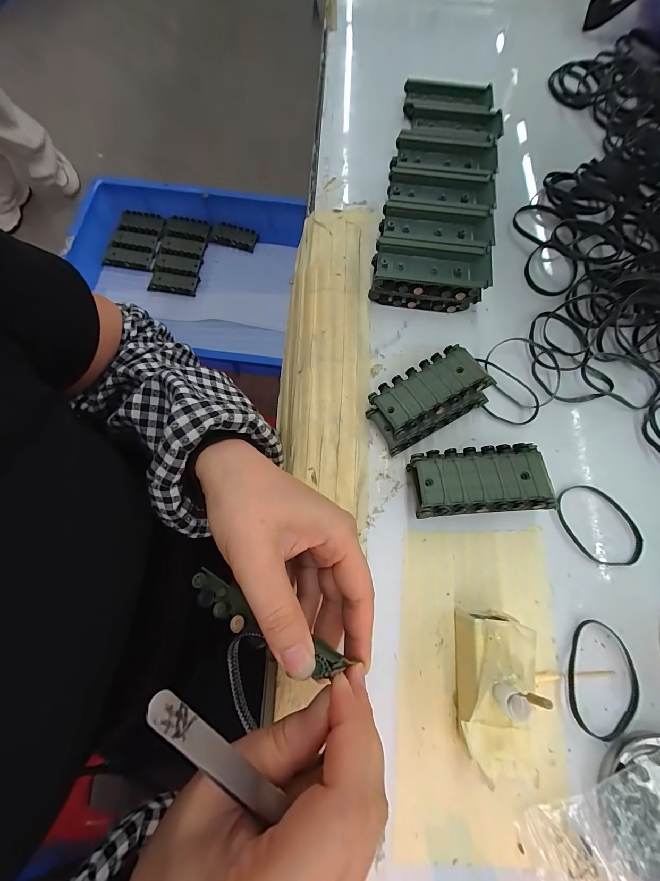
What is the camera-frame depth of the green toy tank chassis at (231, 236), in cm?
68.2
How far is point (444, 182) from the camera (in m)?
0.321
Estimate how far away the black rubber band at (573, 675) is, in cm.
22.8
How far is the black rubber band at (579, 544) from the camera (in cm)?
25.9
